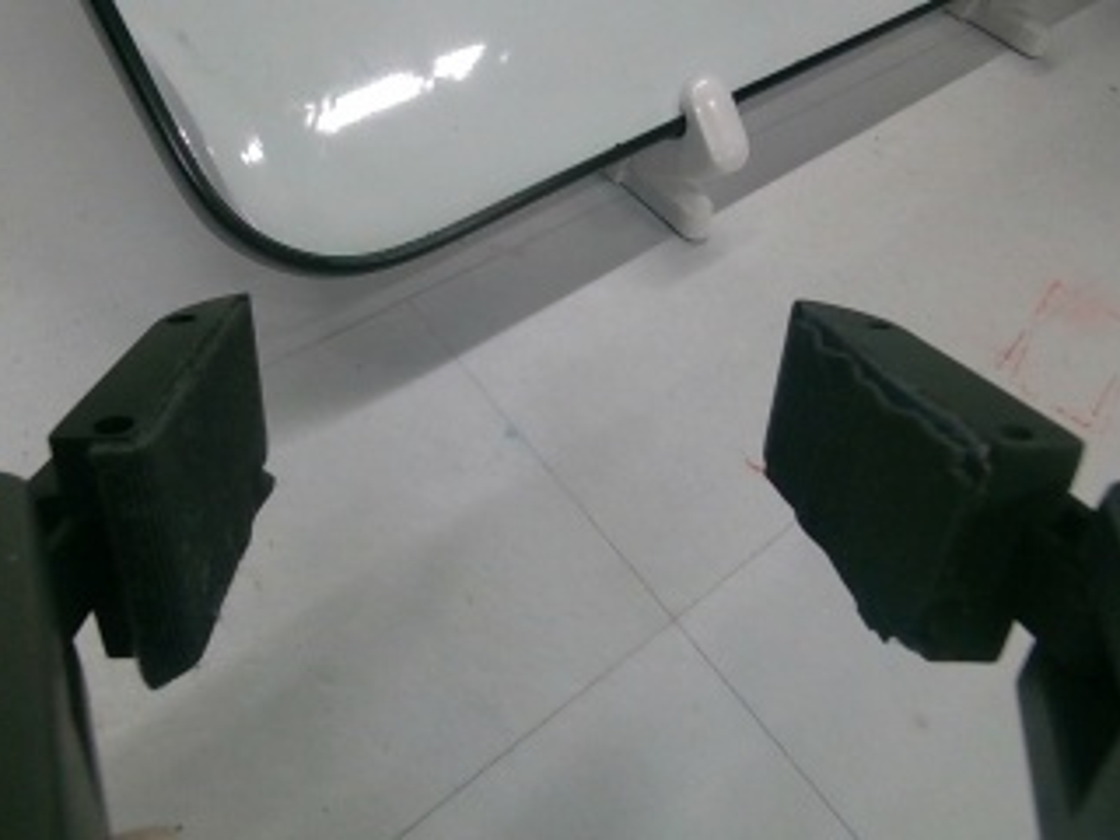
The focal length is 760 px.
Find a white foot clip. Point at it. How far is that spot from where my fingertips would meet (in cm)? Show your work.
Where the fingertips would meet: pixel (506, 387), depth ≈ 10.8 cm
White foot clip: pixel (666, 173), depth ≈ 18.9 cm
Ahead = object depth - fingertip depth = 18.9 - 10.8 = 8.1 cm
Right of the fingertips ≈ 4.4 cm
Down from the fingertips ≈ -5.7 cm
Total distance = √(ahead² + right² + down²) = √(8.1² + 4.4² + (-5.7)²) = 10.8 cm
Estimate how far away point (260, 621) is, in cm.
13.6
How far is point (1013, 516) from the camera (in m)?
0.074
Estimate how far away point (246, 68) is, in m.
0.130
